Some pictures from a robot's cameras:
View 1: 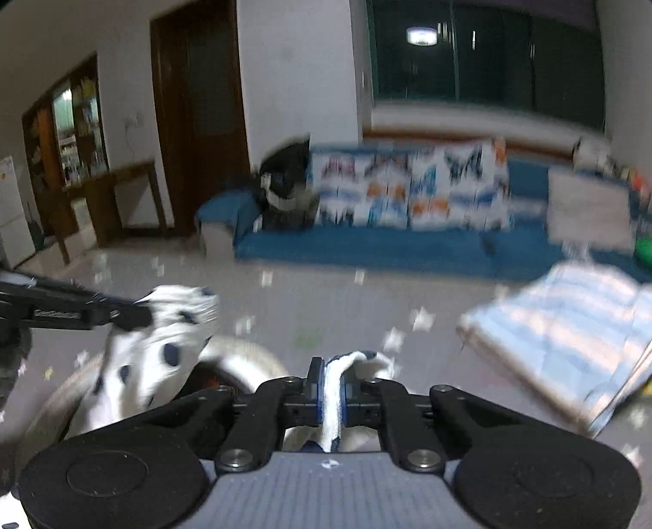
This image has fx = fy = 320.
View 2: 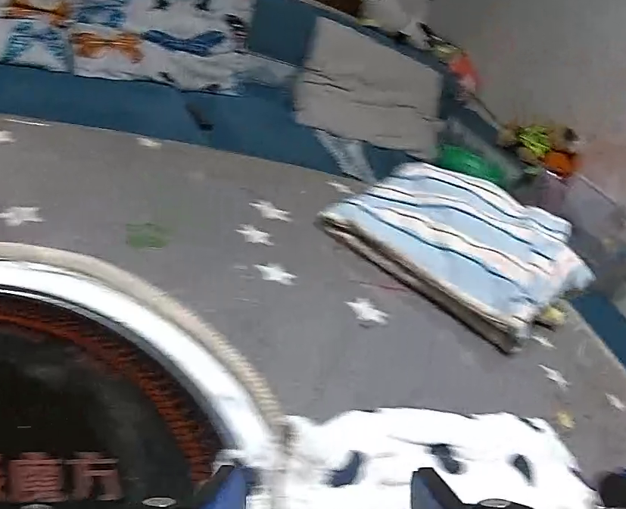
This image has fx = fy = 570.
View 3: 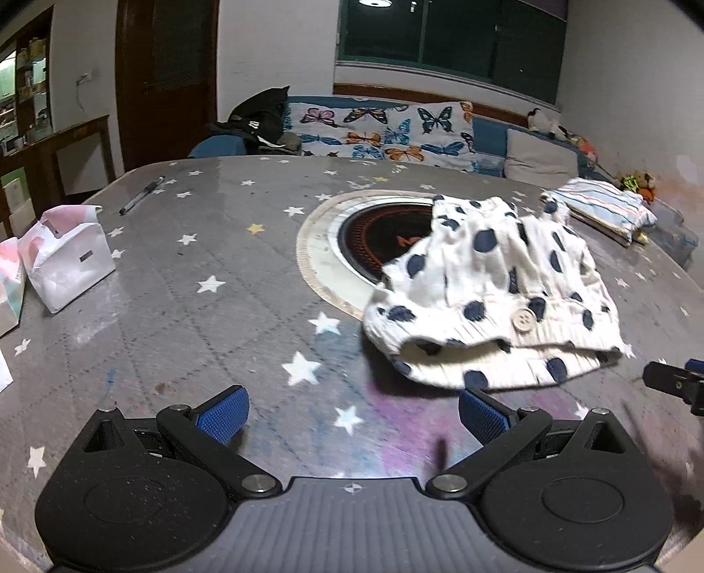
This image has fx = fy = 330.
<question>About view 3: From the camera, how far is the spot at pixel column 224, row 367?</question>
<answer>About 0.19m</answer>
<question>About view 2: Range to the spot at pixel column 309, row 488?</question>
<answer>About 0.19m</answer>
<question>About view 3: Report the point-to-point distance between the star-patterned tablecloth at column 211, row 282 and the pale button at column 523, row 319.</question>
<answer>About 0.25m</answer>
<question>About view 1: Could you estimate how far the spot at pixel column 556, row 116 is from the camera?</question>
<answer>About 1.87m</answer>
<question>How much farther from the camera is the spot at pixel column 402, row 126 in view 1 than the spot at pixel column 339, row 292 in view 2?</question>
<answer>1.79m</answer>
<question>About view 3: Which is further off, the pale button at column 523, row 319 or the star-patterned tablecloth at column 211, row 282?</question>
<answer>The star-patterned tablecloth</answer>
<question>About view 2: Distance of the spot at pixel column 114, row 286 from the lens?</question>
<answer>About 0.31m</answer>
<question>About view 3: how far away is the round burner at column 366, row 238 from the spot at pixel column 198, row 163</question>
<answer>About 0.44m</answer>
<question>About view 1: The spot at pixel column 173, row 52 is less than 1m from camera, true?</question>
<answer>No</answer>
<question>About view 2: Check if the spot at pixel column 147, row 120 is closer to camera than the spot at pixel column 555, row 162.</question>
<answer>Yes</answer>
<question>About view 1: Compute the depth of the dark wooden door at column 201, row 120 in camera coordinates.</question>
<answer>About 2.22m</answer>
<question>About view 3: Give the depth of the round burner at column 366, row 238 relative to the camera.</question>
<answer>About 0.34m</answer>
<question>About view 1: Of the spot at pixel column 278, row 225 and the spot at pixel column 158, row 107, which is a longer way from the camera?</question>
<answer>The spot at pixel column 158, row 107</answer>
